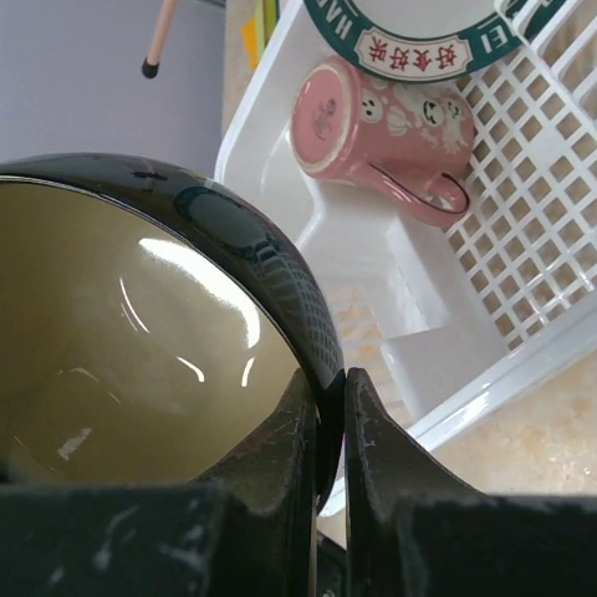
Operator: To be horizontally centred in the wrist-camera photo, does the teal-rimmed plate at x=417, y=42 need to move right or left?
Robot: left
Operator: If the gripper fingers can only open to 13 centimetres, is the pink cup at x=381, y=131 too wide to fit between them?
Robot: no
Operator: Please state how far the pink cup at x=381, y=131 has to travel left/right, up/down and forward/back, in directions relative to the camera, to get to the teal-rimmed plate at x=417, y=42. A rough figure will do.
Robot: 2 centimetres right, 6 centimetres up and 0 centimetres back
